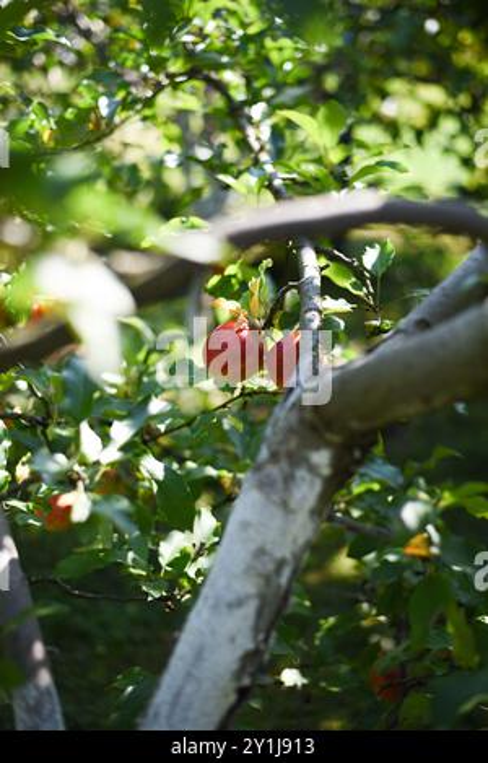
Operator: Determine whether the smaller twig at pixel x=106, y=597 is positioned farther from the camera than the green leaf at pixel x=428, y=607. (yes/no)
Robot: Yes
Operator: Which is more close to camera, the surface at x=329, y=454 or the ripe apple at pixel x=233, y=352?
Robot: It looks like the surface at x=329, y=454 is nearer.
Operator: Camera distance of the surface at x=467, y=381, in feet? No need to be exact.
Robot: 4 feet, roughly.
Operator: Is the surface at x=412, y=353 at less than 7 feet from the camera? (yes/no)
Robot: Yes
Operator: Can you tell how far the surface at x=376, y=490 is from the camera, in feet? No need to be exact.
Robot: It's roughly 6 feet from the lens.
Operator: In three-dimensional space, how far apart are the smaller twig at pixel x=106, y=597 and the ripe apple at pixel x=233, y=352, in feet? No need to be exact.
Robot: My estimate is 1 foot.
